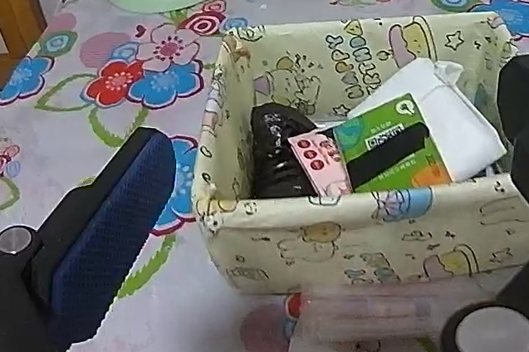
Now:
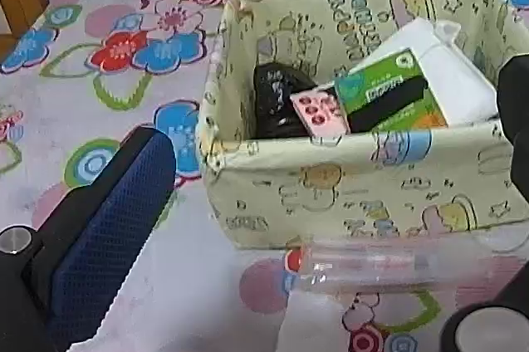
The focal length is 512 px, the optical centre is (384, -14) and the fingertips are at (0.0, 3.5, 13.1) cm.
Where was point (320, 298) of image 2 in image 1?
[321, 346]
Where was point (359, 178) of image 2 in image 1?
[358, 232]
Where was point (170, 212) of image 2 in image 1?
[170, 253]
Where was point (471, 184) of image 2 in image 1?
[472, 234]
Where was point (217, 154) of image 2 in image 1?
[215, 214]
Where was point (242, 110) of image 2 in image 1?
[239, 156]
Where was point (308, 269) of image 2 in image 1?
[309, 317]
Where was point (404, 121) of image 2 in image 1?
[404, 173]
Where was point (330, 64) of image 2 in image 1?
[328, 103]
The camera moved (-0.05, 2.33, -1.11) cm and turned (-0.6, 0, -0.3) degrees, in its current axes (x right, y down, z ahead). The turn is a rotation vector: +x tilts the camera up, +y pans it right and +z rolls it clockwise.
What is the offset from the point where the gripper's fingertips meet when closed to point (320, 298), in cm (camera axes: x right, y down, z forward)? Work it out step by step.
In image 1: (321, 346)
Lens distortion: too large to triangulate
Depth by eye ≈ 23.9 cm
Right of the camera ≈ -3.5 cm
Down from the camera ≈ 16.9 cm
From the fingertips = (right, down, depth) − fingertips = (-3.5, 16.9, 23.9) − (0.0, 3.5, 13.1) = (-3.5, 13.4, 10.8) cm
Between the fingers? no
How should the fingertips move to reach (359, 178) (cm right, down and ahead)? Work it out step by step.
In image 1: (358, 232)
Lens distortion: too large to triangulate
Depth by eye ≈ 24.7 cm
Right of the camera ≈ -1.3 cm
Down from the camera ≈ 9.7 cm
From the fingertips = (right, down, depth) − fingertips = (-1.3, 9.7, 24.7) − (0.0, 3.5, 13.1) = (-1.3, 6.2, 11.6) cm
Between the fingers? no
